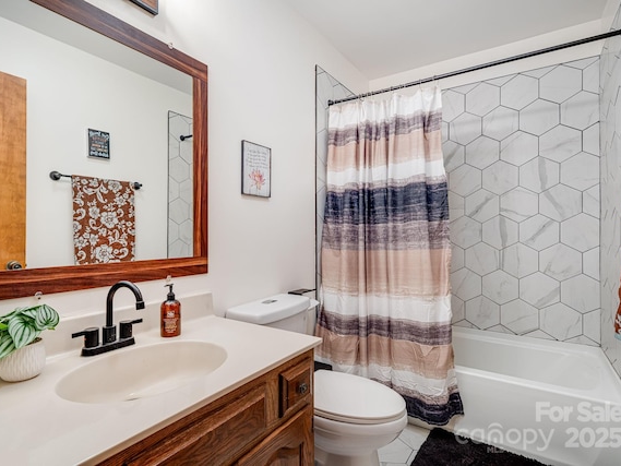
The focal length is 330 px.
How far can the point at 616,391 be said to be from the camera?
5.34 feet

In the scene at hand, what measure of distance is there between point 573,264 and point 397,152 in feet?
4.65

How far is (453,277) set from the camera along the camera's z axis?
2.58 m

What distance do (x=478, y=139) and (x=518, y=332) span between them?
141 cm

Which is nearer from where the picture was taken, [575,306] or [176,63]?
[176,63]

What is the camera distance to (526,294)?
2.33 metres

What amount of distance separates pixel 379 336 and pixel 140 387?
1363 mm

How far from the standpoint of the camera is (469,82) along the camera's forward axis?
8.32ft

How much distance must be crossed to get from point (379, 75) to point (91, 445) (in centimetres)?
303

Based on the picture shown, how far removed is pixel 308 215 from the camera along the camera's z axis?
2.08 meters

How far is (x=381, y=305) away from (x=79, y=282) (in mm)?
1522

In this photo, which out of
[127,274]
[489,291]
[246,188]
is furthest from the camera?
[489,291]

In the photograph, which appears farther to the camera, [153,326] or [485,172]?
[485,172]

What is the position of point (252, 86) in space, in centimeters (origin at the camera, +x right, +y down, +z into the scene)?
(-29, -73, 164)

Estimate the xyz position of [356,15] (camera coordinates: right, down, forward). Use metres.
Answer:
(0.28, -1.32, 2.02)

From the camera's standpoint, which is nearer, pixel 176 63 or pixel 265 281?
pixel 176 63

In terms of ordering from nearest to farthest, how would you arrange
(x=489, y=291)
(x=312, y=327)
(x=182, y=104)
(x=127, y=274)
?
(x=127, y=274) < (x=182, y=104) < (x=312, y=327) < (x=489, y=291)

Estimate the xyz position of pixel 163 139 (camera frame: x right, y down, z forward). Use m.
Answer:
(-0.57, -0.36, 1.24)

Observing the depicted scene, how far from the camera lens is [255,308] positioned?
4.81 ft

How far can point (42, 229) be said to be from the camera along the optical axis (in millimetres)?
926

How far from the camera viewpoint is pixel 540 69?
230cm

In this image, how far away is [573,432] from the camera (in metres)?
1.60

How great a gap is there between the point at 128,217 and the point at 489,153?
241 centimetres
